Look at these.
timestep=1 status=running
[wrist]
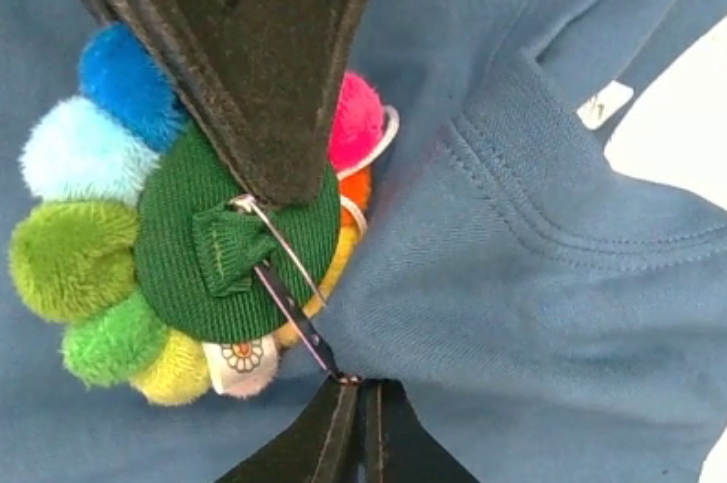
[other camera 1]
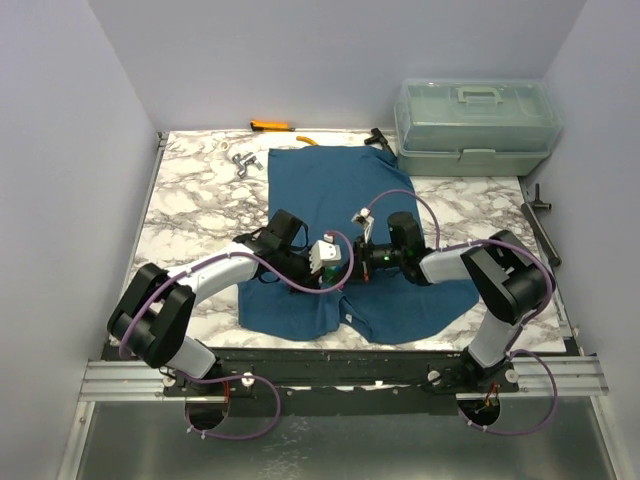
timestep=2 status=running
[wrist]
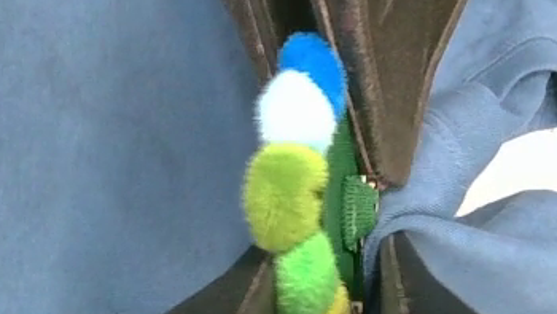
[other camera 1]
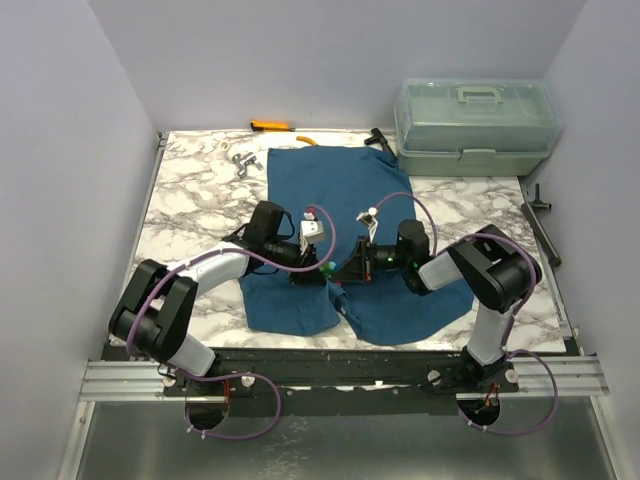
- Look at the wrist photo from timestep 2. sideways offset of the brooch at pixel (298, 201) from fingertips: left 0.5 centimeters
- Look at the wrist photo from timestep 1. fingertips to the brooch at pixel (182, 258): 5.1 centimeters
